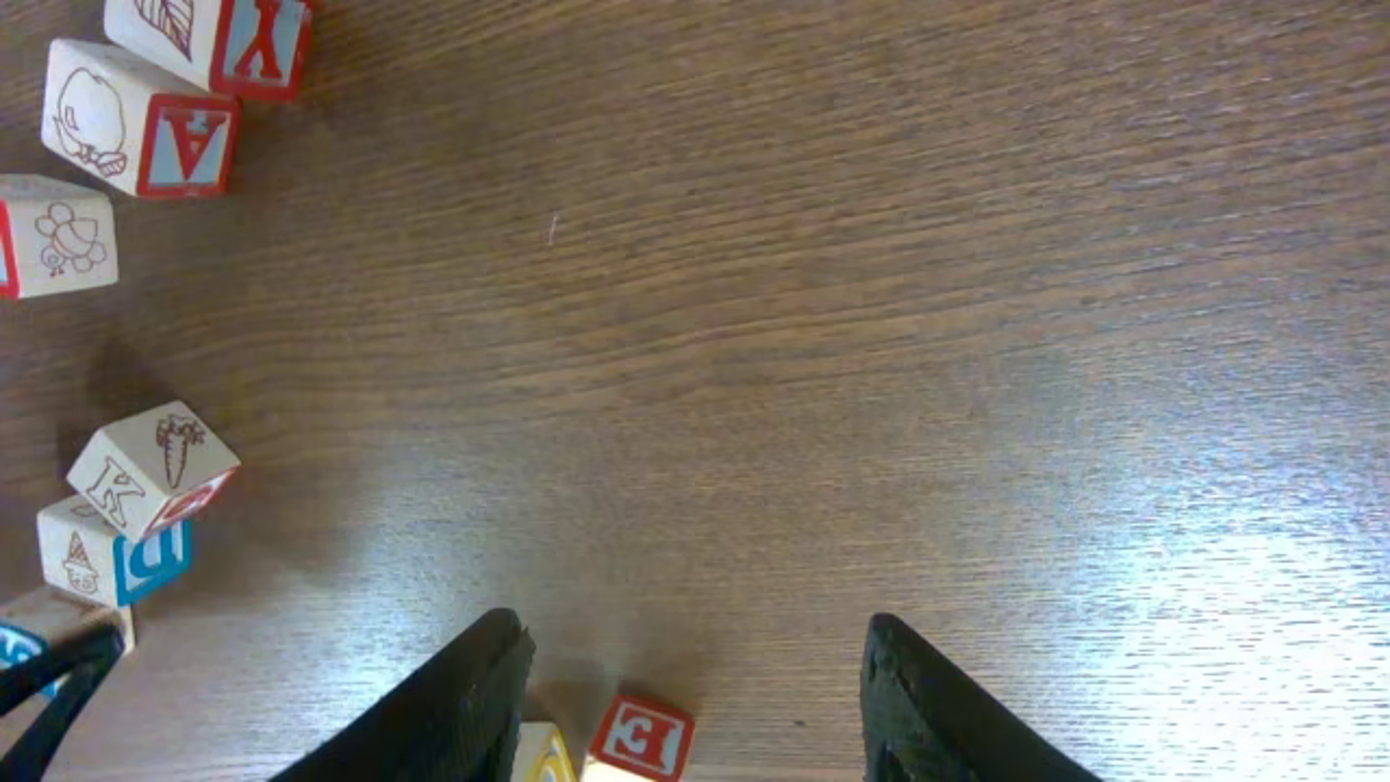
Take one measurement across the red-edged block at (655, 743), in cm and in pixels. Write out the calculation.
True span ≈ 2.9 cm
Edges: (600, 729), (686, 751)
Span in pixels = √((686 − 600)² + (751 − 729)²) = 89 px
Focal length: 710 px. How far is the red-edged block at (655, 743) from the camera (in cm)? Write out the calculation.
Distance = focal length × true span / span in pixels = 710 × 2.9 / 89 = 23.1 cm
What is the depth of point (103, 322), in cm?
24.4
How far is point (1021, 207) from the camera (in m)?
0.171
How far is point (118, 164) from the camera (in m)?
0.188
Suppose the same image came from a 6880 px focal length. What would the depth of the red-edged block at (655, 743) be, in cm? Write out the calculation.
Distance = focal length × true span / span in pixels = 6880 × 2.9 / 89 = 224.2 cm
